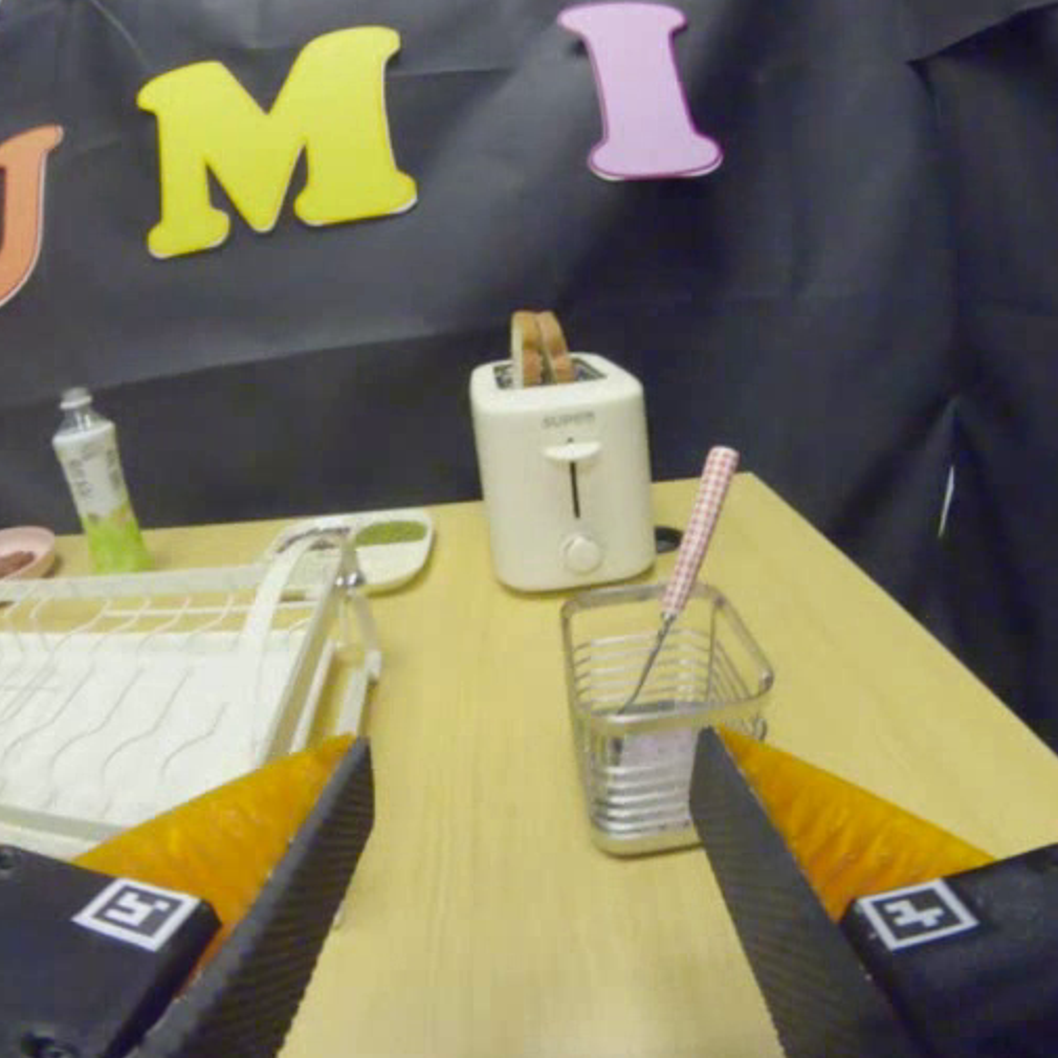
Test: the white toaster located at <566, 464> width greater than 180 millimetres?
nope
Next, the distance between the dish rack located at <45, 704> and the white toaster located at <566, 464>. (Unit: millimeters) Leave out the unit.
417
